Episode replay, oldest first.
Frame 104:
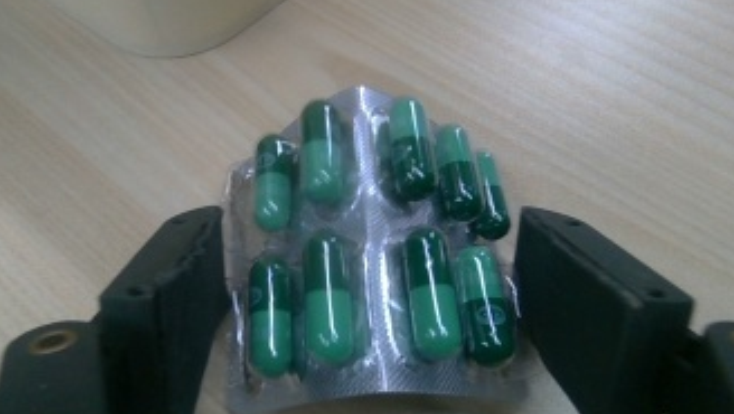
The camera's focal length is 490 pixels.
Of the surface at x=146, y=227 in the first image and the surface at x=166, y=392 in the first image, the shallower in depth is the surface at x=166, y=392 in the first image.
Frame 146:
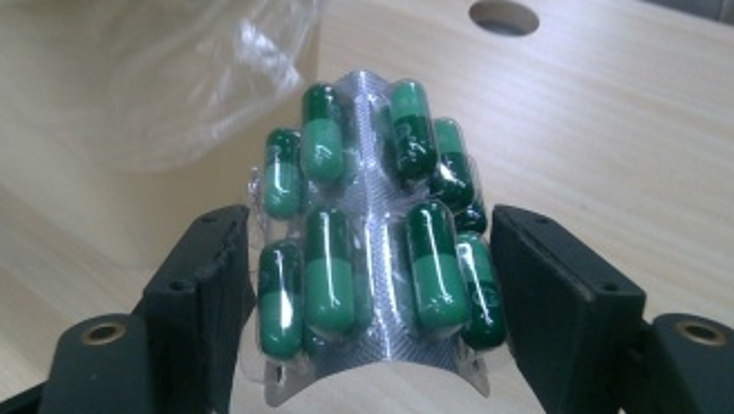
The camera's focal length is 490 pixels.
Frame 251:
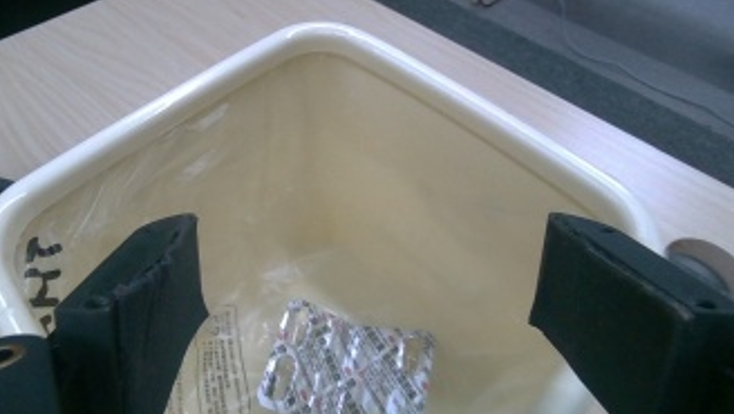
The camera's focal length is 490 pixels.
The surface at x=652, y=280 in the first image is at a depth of 6.9cm.
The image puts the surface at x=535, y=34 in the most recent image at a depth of 161.1cm.
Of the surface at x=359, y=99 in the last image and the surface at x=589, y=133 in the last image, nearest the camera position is the surface at x=359, y=99 in the last image.
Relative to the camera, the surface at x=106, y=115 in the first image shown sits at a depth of 12.4cm.
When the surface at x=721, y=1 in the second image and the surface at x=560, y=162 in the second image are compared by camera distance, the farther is the surface at x=721, y=1 in the second image.
